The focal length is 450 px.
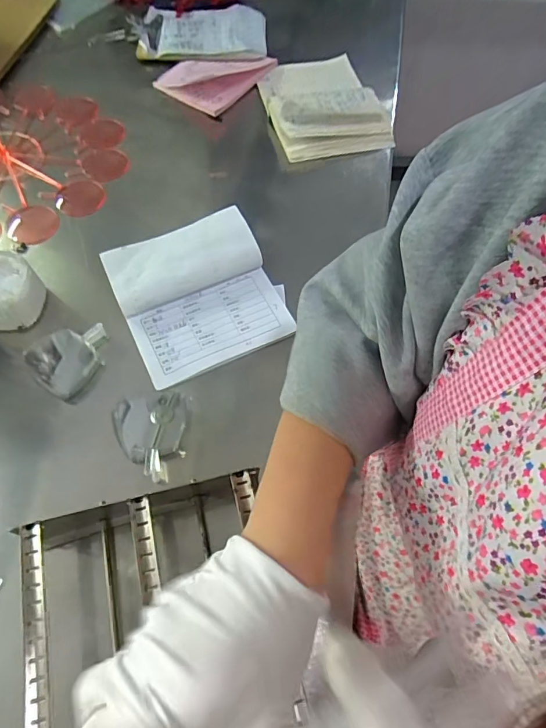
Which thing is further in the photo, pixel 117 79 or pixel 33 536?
pixel 117 79

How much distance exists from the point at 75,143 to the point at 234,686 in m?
0.72

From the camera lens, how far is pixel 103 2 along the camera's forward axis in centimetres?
84.9

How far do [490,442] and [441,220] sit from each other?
0.384 feet

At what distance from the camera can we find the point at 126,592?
1.312ft

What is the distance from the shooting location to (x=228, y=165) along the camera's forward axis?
2.716ft

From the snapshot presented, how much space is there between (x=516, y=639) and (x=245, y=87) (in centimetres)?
82.1

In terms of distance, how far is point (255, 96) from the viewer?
76.0 cm

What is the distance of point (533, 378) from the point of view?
0.21 metres

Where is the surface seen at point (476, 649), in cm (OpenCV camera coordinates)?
(10.4, 14.7, 23.1)

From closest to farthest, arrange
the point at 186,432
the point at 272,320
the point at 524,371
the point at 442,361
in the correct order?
1. the point at 524,371
2. the point at 442,361
3. the point at 186,432
4. the point at 272,320

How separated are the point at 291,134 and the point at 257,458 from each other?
0.48m

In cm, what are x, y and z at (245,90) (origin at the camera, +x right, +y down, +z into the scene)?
(-4.6, -45.8, 75.5)

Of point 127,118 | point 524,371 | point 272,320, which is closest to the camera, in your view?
point 524,371

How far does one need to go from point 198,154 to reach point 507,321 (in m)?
0.66

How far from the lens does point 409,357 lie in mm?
281

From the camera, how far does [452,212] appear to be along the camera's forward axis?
0.23 meters

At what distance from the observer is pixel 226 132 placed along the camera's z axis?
74.4cm

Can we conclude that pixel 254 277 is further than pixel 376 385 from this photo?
Yes

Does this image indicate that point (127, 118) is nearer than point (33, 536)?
No

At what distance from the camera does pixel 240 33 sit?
81.7 cm

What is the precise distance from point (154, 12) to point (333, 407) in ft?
3.02

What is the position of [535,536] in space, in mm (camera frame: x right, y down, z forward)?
(108, 71, 186)
